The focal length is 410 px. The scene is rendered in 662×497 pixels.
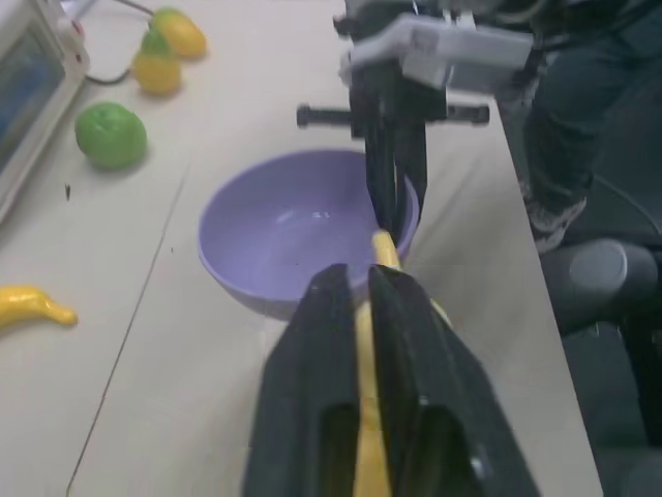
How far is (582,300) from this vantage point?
465mm

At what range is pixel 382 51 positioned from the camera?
19.3 cm

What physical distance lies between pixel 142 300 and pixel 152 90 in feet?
0.992

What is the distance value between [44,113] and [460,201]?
0.458 metres

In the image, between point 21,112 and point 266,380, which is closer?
point 266,380

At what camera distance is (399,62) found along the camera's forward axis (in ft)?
0.622

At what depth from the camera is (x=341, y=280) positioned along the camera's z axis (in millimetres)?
82

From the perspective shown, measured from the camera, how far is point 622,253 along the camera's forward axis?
0.456 m

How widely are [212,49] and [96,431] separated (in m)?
0.515

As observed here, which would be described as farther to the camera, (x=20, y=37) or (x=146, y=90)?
(x=146, y=90)

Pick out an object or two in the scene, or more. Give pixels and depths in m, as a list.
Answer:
- bowl (289,223): 0.250 m

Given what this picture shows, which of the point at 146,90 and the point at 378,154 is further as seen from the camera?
the point at 146,90

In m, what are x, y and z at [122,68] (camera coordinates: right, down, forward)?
(-0.283, -0.247, 0.551)

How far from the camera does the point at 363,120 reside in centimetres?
22.9

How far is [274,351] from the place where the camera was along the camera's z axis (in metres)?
0.066

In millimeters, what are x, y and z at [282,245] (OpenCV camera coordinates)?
(-28, -2, 240)

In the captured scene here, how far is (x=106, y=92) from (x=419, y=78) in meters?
0.491

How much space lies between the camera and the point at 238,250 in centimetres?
23.2
